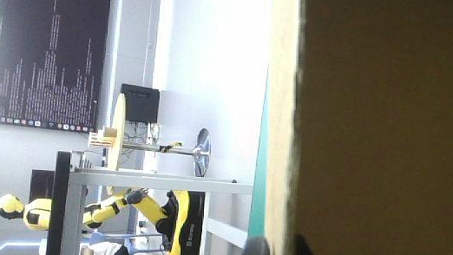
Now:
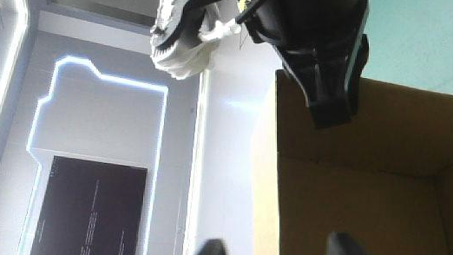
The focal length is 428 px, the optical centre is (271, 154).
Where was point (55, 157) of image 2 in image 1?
out of view
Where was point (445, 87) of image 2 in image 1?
out of view
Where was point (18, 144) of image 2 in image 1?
out of view
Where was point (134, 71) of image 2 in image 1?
out of view
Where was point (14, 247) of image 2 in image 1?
out of view
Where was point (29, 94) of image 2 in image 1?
out of view
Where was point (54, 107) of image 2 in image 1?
out of view
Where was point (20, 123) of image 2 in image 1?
out of view
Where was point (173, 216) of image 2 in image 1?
[143, 30]
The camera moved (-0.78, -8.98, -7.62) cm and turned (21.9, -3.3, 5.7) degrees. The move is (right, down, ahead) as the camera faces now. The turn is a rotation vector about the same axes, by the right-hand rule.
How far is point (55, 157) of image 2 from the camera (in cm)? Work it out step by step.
Same point in image 1: out of view, so can't triangulate
Estimated depth ≈ 512.2 cm
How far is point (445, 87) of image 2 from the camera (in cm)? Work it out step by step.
Same point in image 1: out of view, so can't triangulate
Estimated depth ≈ 43.2 cm
